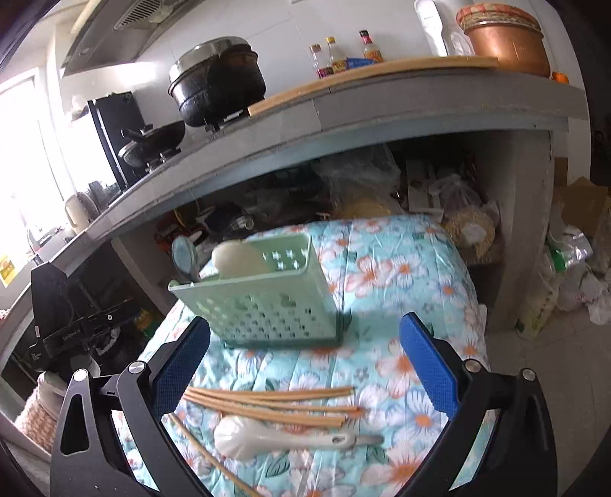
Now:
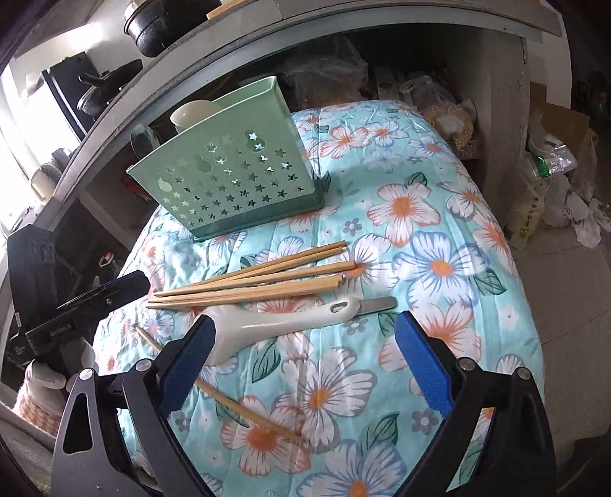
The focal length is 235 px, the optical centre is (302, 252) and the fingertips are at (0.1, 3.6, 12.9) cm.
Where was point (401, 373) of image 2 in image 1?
[374, 489]
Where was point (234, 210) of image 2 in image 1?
[264, 337]
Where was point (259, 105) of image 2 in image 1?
[295, 279]
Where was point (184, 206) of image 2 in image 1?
[219, 324]
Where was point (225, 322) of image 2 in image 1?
[248, 432]
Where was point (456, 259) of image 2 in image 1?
[437, 415]
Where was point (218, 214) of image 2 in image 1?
[249, 336]
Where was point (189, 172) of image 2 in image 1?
[227, 307]
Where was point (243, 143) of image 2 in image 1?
[277, 300]
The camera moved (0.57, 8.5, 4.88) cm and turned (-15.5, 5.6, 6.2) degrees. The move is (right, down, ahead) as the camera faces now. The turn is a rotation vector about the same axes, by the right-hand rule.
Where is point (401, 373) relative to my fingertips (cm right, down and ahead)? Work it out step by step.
Same point in image 1: (374, 489)
Lens distortion: too large to triangulate
Depth by eye ≈ 12.8 cm
Right of the camera ≈ 6.4 cm
Down from the camera ≈ 7.8 cm
From the fingertips = (right, down, depth) - fingertips = (6.4, 7.8, 12.8) - (0.1, 3.6, 12.9) = (6.3, 4.2, -0.1) cm
Between the fingers? no
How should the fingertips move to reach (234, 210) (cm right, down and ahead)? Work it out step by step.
Same point in image 1: (264, 337)
Lens distortion: too large to triangulate
Depth by eye ≈ 26.1 cm
Right of the camera ≈ -7.9 cm
Down from the camera ≈ -4.9 cm
From the fingertips = (right, down, depth) - fingertips = (-7.9, -4.9, 26.1) - (0.1, 3.6, 12.9) = (-8.0, -8.5, 13.2) cm
Between the fingers? no
